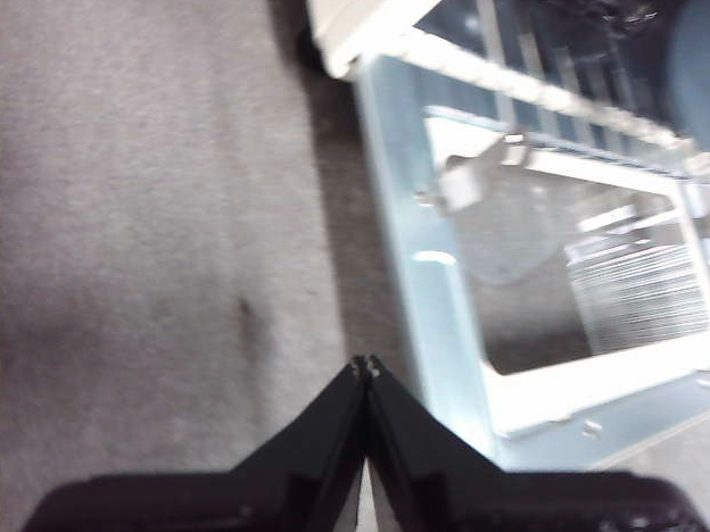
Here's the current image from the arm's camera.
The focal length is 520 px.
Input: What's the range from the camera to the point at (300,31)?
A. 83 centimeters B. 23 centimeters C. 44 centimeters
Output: B. 23 centimeters
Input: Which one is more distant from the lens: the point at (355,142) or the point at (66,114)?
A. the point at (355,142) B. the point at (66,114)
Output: A. the point at (355,142)
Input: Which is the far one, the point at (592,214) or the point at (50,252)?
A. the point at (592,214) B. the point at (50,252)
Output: A. the point at (592,214)
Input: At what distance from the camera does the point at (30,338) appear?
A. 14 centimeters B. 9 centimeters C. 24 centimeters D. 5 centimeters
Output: A. 14 centimeters
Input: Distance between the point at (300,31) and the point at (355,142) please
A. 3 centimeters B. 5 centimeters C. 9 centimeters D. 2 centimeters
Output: B. 5 centimeters
